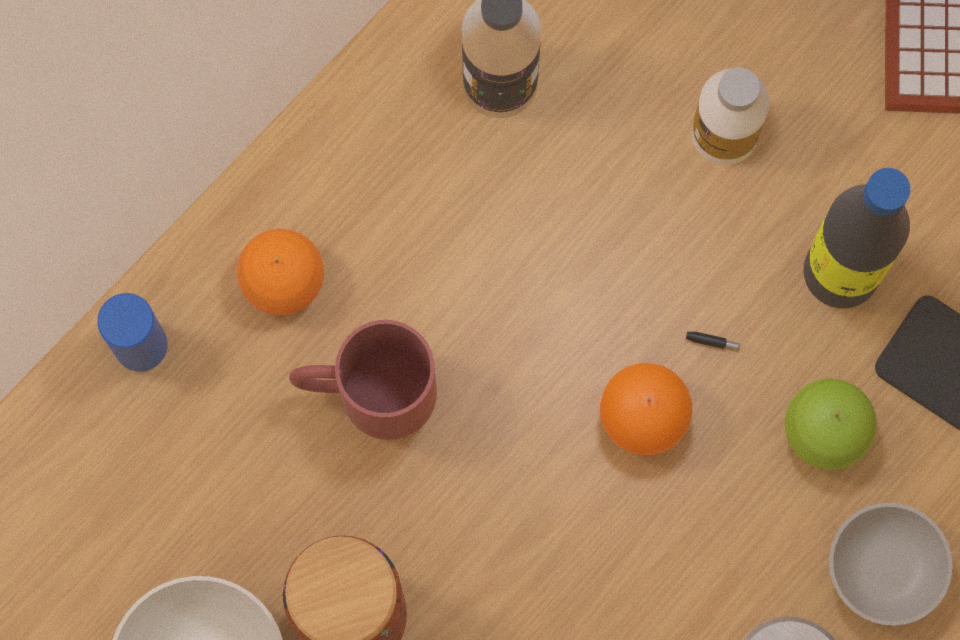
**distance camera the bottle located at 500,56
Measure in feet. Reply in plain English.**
The distance from the camera to the bottle located at 500,56 is 6.1 ft.

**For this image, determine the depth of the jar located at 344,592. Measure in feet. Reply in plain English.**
Measured from the camera, the jar located at 344,592 is 5.7 ft away.

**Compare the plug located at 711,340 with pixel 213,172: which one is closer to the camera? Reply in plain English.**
Looking at the plug located at 711,340 and pixel 213,172, what sits nearer the lens is the plug located at 711,340.

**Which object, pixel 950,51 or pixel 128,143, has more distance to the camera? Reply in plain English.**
Between pixel 950,51 and pixel 128,143, the greater distance from the camera belongs to pixel 128,143.

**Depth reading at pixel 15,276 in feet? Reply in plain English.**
The distance from the camera to pixel 15,276 comes out to 8.8 ft.

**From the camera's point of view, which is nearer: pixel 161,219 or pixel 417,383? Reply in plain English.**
Between pixel 161,219 and pixel 417,383, the lens is nearest to pixel 417,383.

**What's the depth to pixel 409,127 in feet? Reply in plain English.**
From where the picture was taken, pixel 409,127 is about 6.5 ft away.

